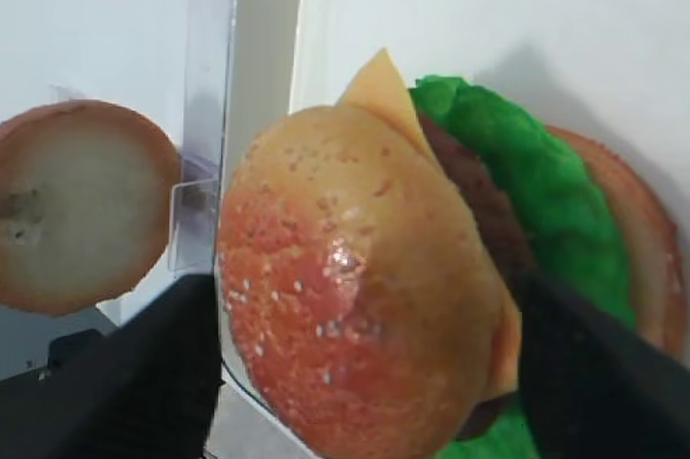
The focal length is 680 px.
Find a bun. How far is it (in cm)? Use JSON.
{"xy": [60, 213], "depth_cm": 29.0}
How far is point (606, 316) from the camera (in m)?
0.101
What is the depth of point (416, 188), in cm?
15.1
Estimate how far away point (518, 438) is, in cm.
19.5
